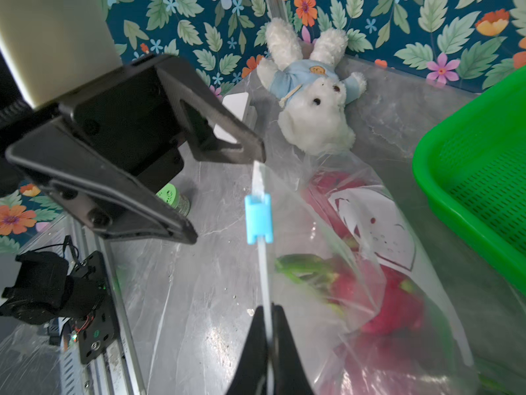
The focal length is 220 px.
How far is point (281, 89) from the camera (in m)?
0.42
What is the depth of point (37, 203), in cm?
58.8
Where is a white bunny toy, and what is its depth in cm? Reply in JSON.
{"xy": [306, 85], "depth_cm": 39.5}
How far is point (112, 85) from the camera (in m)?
0.12
